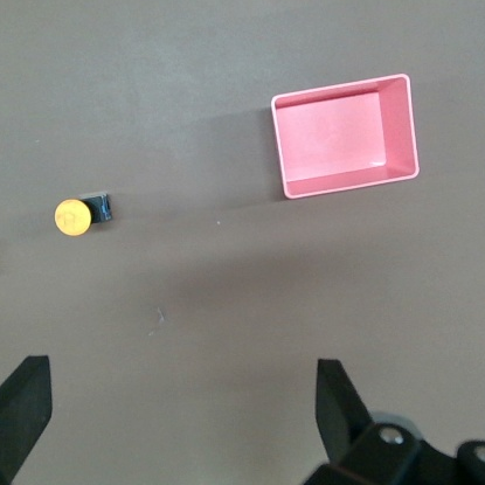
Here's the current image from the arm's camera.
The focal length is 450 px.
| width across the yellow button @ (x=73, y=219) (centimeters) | 3.7 |
